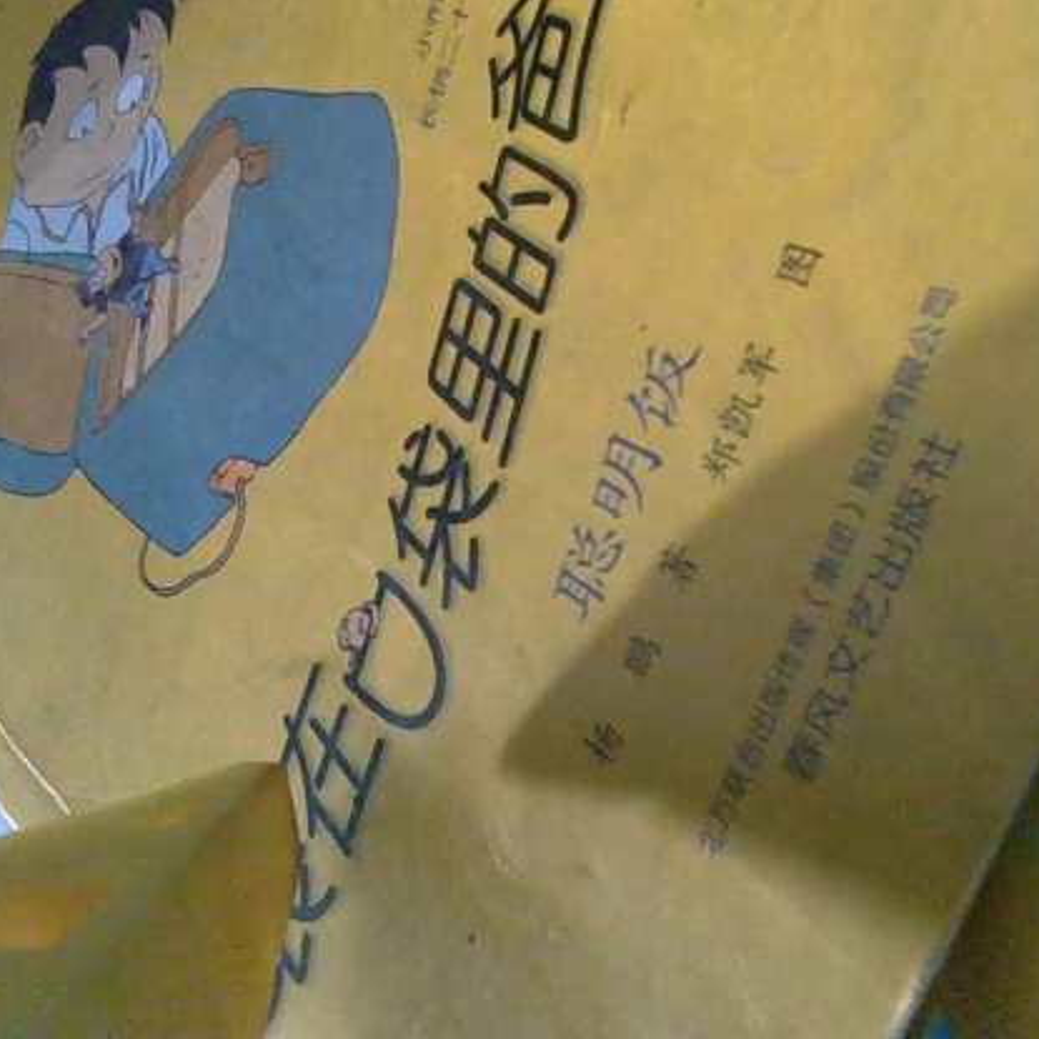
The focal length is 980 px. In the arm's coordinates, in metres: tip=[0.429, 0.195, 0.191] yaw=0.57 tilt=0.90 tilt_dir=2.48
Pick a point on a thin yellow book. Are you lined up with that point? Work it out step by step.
Thin yellow book: pixel (614, 336)
Spot straight below the gripper: (606, 812)
Offset right in the image ≈ 0.008 m
Offset up in the image ≈ 0.040 m
Image right, in the arm's axes = (cos(yaw), sin(yaw)) = (cos(0.57), sin(0.57)) = (0.842, 0.540)
Image up, in the arm's axes = (-sin(yaw), cos(yaw)) = (-0.540, 0.842)
Move = offset right × image right + offset up × image up = 0.008 × (0.842, 0.540) + 0.040 × (-0.540, 0.842) = (-0.015, 0.038) m
Target = tip + move = (0.429, 0.195) + (-0.015, 0.038) = (0.414, 0.233) m
Length of the move = √((-0.015)² + 0.038²) = 0.041 m
Lined up (within 0.02 m)? 0.041 ≥ 0.02, so no
